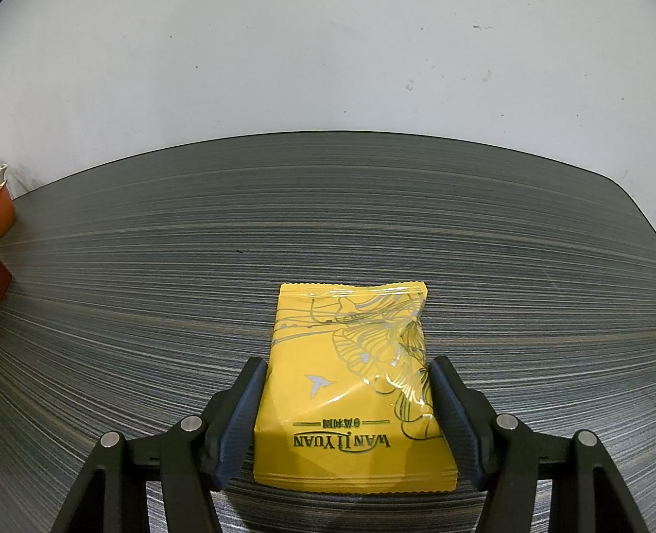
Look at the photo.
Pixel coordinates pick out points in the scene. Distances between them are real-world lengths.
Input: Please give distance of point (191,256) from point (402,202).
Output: 163 millimetres.
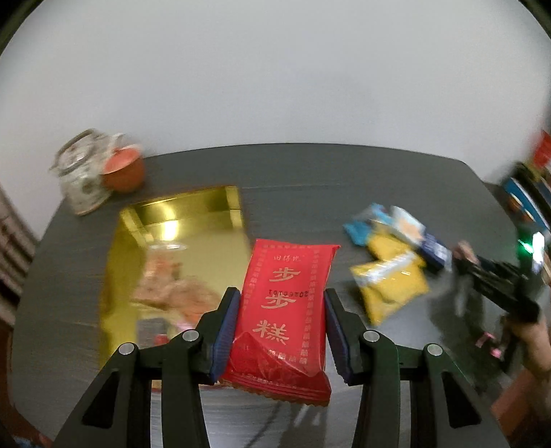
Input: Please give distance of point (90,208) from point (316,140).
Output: 510 millimetres.
